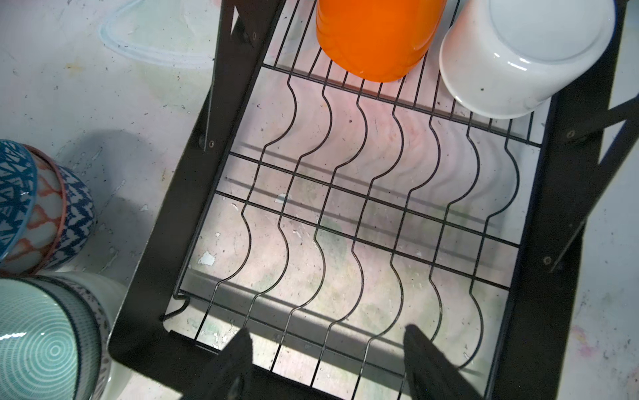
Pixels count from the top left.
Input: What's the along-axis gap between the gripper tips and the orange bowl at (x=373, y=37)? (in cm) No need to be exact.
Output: 16 centimetres
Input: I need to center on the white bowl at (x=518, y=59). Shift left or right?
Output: Right
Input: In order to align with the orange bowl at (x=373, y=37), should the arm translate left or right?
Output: Right
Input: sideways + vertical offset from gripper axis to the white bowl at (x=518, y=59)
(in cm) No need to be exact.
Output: Right: 14 centimetres / up: 10 centimetres
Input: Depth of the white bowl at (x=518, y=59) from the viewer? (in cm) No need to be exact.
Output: 16 centimetres
